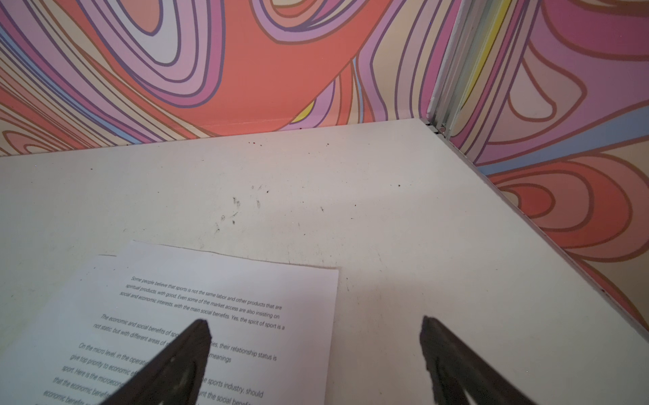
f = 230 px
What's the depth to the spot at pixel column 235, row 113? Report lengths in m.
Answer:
0.394 metres
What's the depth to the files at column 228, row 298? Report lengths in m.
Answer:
0.186 metres
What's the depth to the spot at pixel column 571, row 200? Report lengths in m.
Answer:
0.250 metres
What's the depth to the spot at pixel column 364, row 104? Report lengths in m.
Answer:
0.410 metres
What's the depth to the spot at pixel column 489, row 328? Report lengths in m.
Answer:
0.164 metres
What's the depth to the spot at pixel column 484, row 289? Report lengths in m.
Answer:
0.184 metres
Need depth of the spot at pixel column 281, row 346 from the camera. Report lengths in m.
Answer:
0.160 metres
